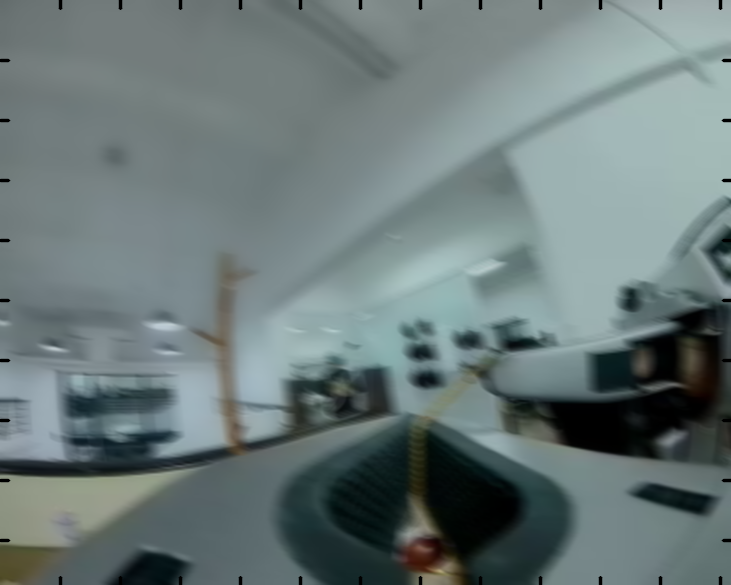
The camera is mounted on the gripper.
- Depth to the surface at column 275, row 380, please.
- 3.56 meters
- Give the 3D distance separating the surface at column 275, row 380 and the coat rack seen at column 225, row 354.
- 3.17 meters
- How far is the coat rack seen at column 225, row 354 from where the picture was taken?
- 0.73 meters
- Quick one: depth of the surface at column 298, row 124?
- 2.28 meters
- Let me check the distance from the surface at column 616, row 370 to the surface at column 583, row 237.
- 1.02 meters
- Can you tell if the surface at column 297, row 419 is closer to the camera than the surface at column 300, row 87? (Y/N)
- N
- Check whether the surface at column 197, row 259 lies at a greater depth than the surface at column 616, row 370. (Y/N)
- Y
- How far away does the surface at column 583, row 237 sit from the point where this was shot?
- 0.73 meters
